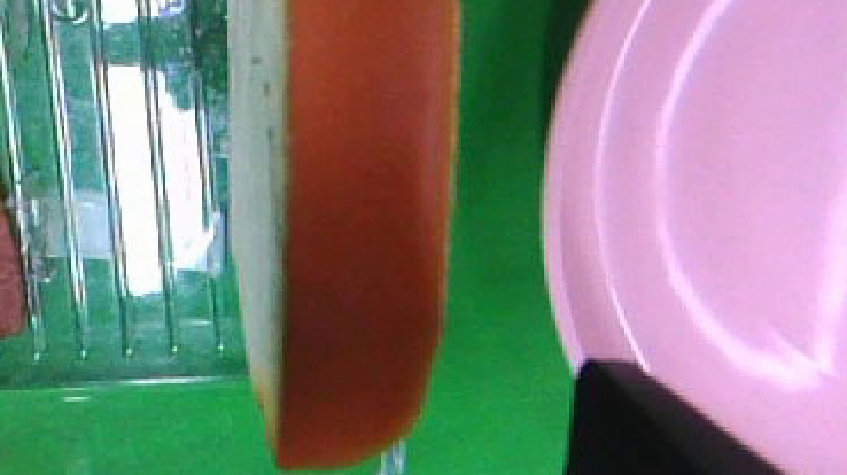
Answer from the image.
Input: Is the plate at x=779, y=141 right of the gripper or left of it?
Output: right
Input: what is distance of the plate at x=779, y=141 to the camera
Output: 9.7 inches
